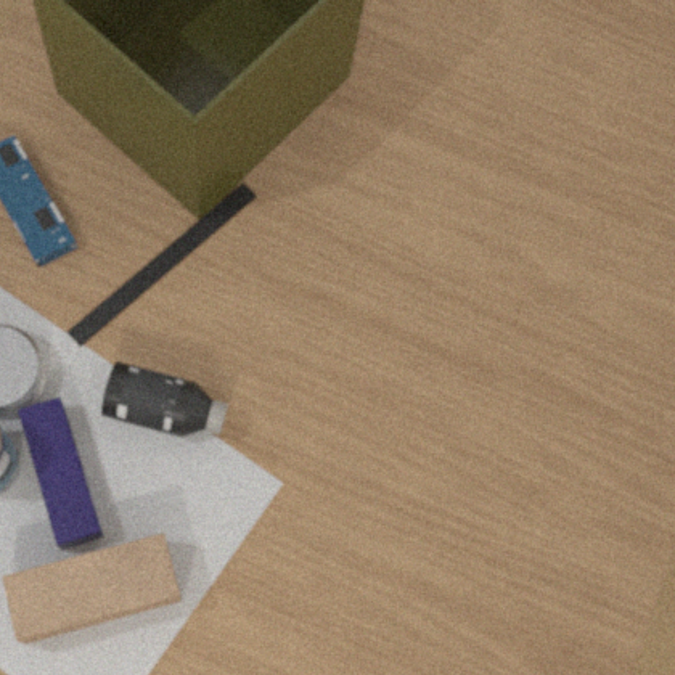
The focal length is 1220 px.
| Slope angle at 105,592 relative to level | 0 degrees |
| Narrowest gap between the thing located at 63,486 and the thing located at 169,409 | 3.1 centimeters |
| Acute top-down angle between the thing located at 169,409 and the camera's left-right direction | 14 degrees |
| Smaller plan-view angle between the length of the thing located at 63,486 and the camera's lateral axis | 71 degrees |
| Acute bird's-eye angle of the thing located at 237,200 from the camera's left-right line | 44 degrees |
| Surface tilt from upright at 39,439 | 90 degrees |
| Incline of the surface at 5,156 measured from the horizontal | 0 degrees |
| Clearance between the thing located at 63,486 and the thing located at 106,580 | 1.6 centimeters |
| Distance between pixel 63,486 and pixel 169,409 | 11.7 centimeters |
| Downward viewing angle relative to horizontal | 72 degrees |
